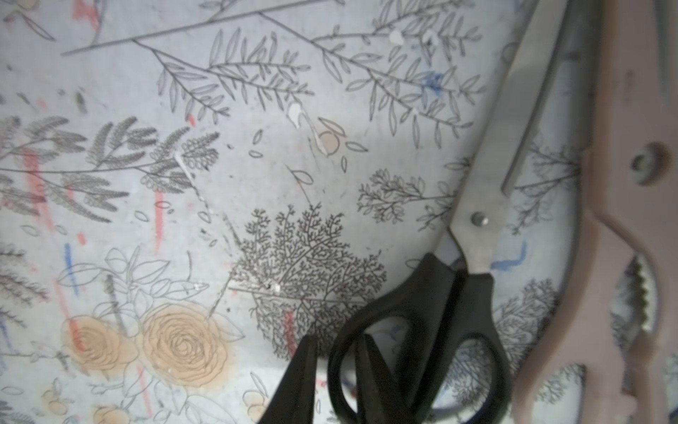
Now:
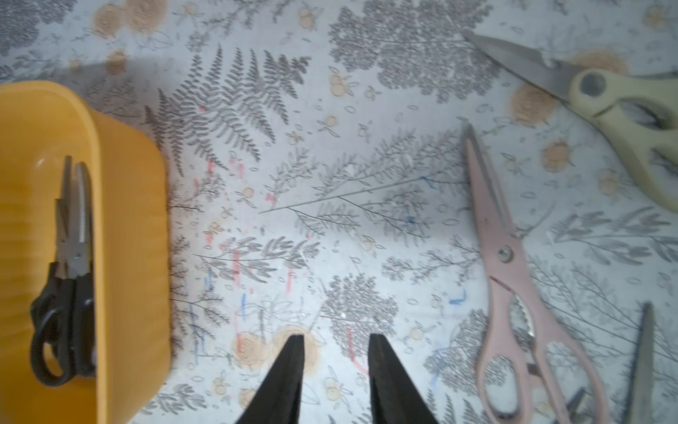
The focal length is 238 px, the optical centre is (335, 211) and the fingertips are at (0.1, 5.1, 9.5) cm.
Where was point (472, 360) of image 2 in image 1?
[513, 365]
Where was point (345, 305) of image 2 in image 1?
[280, 268]
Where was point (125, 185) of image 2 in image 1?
out of view
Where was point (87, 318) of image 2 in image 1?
out of view
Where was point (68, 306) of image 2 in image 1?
out of view
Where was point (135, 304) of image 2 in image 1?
out of view
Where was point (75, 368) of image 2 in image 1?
out of view
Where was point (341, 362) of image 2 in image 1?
[273, 366]
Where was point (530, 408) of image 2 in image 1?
out of view
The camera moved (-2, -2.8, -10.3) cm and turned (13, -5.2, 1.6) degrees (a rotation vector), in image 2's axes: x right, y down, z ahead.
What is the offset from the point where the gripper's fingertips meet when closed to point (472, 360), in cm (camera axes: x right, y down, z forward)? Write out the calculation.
Match in image 1: (513, 365)
Lens distortion: small
With the camera's turn undone = (513, 365) rotated by (-13, 5.2, -1.6) degrees = (601, 470)
Disparity in x = 601 − 472 = 129 px
Pixels from centre = 601 − 335 = 266 px
Depth = (focal length × move right − pixels from centre × move ahead) / disparity = (238 × (-2) − 266 × (-10.3)) / 129 = (-476 − (-2739.8)) / 129 = 2263.8 / 129 = 17.5 cm
Right of the camera ≈ 10.1 cm
Down from the camera ≈ 10.2 cm
From the fingertips = (right, down, depth) − fingertips = (10.1, 10.2, 17.5) − (0.1, 5.1, 9.5) = (10.0, 5.1, 8.0) cm
Is that point where the fingertips would close? no
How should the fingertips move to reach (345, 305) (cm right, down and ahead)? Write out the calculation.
Match in image 1: (280, 268)
Lens distortion: small
With the camera's turn undone = (280, 268) rotated by (-13, 5.2, -1.6) degrees = (301, 329)
Disparity in x = 301 − 345 = -44 px
Pixels from centre = 301 − 335 = -34 px
Depth = (focal length × move right − pixels from centre × move ahead) / disparity = (238 × (-2) − (-34) × (-10.3)) / (-44) = (-476 − 350.2) / (-44) = -826.2 / (-44) = 18.8 cm
Right of the camera ≈ 0.8 cm
Down from the camera ≈ 6.9 cm
From the fingertips = (right, down, depth) − fingertips = (0.8, 6.9, 18.8) − (0.1, 5.1, 9.5) = (0.7, 1.8, 9.3) cm
Is that point where the fingertips would close? no
